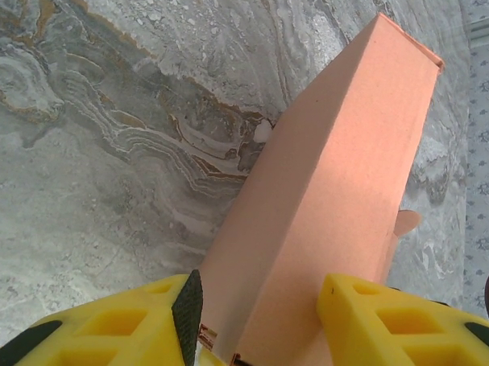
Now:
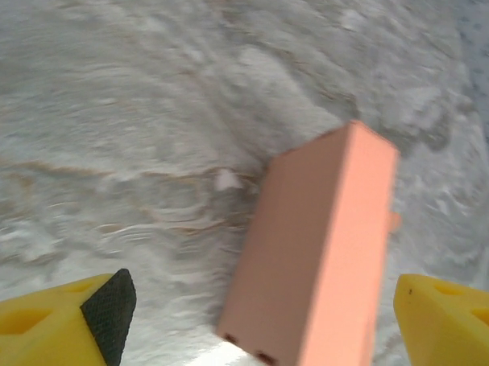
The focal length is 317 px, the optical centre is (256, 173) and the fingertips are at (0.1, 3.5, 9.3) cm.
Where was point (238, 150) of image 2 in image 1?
[282, 107]
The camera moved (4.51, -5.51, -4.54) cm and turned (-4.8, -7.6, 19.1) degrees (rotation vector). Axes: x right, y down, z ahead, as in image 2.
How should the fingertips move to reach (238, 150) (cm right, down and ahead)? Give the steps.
In image 1: (282, 107)
Lens distortion: small
Without the rotation = (282, 107) rotated by (4.8, 7.6, -19.1) degrees = (297, 66)
Disparity in y = 66 − 150 = -84 px
Pixels from centre = 66 − 173 = -107 px
Depth = (focal length × move down − pixels from centre × move ahead) / disparity = (317 × (-5.51) − (-107) × (-4.54)) / (-84) = (-1746.67 − 485.78) / (-84) = -2232.45 / (-84) = 26.6 cm
Right of the camera = (x − centre x) × depth / focal length = (238 − 256) × 26.6 / 317 = -1.5 cm
Down from the camera = (y − centre y) × depth / focal length = (150 − 173) × 26.6 / 317 = -1.9 cm
Offset = (right, down, depth) − fingertips = (-1.5, -1.9, 26.6) − (0.1, 3.5, 9.3) = (-1.6, -5.4, 17.3) cm
If I closed now, would that point be between the fingertips? no
